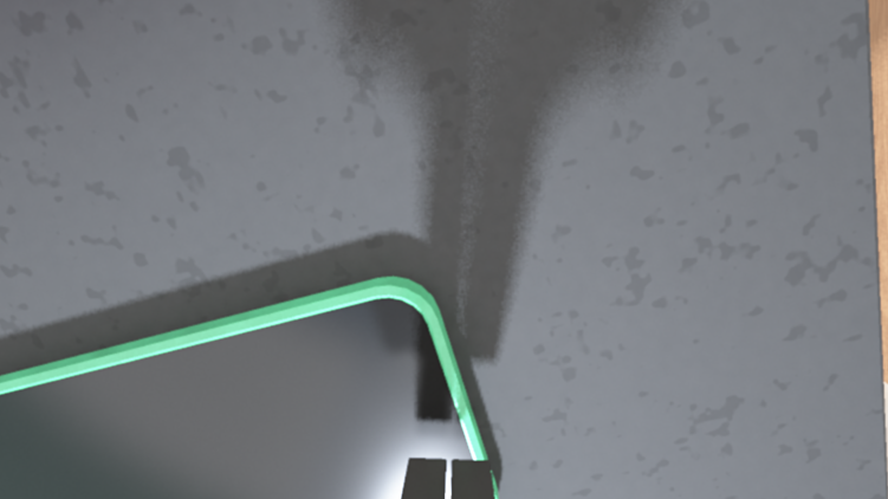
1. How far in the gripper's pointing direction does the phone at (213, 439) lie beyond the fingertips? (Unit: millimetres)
approximately 10 millimetres
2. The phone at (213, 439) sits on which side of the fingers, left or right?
left
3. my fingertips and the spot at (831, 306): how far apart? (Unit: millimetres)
approximately 90 millimetres
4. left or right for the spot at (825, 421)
right
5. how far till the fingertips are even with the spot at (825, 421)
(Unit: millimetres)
approximately 17 millimetres
